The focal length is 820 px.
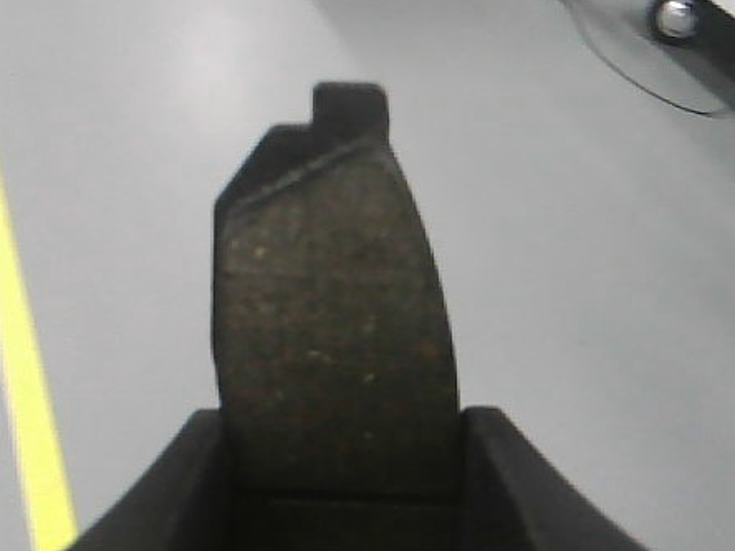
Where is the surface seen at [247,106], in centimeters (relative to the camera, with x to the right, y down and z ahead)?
(-30.0, -42.3, 201.8)

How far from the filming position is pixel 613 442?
1.493 m

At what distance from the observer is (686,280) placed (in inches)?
74.17

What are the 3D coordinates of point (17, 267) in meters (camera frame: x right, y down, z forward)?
(-0.641, -0.015, 1.480)

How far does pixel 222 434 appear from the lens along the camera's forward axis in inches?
4.39

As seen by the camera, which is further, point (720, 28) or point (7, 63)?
point (720, 28)

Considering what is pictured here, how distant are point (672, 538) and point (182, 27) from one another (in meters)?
1.740

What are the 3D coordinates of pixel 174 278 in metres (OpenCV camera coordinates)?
(-0.368, 0.006, 1.542)

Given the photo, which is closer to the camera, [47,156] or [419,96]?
[47,156]

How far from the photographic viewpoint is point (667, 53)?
275.5 centimetres

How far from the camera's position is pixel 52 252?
152.1 cm

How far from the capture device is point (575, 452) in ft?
4.788

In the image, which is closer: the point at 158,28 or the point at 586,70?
the point at 158,28

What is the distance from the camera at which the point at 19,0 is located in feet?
7.053

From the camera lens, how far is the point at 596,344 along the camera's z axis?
1.665 metres

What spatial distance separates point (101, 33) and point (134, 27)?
0.317ft

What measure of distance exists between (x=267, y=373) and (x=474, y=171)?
195.0 cm

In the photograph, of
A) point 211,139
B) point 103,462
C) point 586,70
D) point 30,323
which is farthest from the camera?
point 586,70

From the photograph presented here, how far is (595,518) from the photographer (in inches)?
3.66

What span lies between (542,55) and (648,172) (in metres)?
0.601

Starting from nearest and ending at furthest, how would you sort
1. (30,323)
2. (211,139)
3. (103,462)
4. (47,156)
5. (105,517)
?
(105,517), (103,462), (30,323), (47,156), (211,139)

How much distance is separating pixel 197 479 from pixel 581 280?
177.7cm

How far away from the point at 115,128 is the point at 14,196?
0.316 metres
